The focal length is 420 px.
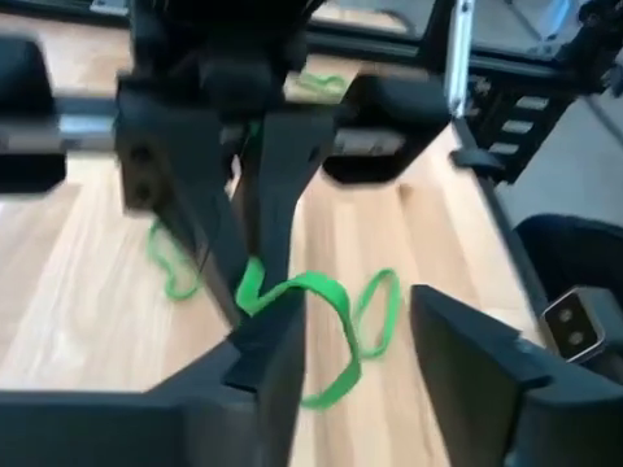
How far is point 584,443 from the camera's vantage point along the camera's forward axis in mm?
46

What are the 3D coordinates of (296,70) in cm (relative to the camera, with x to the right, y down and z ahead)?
(-0.6, -6.2, 16.1)

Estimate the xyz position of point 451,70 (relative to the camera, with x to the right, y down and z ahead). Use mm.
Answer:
(175, -204, 523)

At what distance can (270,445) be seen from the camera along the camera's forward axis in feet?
0.222

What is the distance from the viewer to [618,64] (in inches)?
23.64

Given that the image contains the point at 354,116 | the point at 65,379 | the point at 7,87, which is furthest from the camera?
the point at 65,379

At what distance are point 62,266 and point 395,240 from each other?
25.8 cm

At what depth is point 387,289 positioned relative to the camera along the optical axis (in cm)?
32.9

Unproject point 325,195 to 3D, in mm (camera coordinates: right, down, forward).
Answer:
(13, -35, 389)

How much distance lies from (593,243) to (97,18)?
761mm

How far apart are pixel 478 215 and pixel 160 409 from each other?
40.9 centimetres

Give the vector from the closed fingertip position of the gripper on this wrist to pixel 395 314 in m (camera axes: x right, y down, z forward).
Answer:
(0.051, 0.041, 0.206)

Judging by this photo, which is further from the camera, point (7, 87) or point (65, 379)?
point (65, 379)

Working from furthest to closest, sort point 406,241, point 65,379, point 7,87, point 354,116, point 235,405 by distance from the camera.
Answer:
point 406,241
point 65,379
point 354,116
point 7,87
point 235,405

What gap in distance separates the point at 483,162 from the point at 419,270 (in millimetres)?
174

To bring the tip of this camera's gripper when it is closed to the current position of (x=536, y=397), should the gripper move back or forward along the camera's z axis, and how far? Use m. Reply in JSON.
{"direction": "back", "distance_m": 0.054}

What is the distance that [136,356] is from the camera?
267 mm

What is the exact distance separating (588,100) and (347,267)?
9.307 feet

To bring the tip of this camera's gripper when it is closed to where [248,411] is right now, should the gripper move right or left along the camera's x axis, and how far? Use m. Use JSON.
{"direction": "left", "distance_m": 0.021}

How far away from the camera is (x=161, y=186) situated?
0.150 meters

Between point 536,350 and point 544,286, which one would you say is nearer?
point 536,350

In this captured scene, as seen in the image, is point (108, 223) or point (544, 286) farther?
point (544, 286)

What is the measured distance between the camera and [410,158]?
0.197 m

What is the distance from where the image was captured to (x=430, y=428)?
0.262 meters

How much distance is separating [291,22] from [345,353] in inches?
8.36

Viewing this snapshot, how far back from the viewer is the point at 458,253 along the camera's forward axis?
36.6 centimetres

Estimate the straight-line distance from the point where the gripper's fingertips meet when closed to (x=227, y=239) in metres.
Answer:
0.050
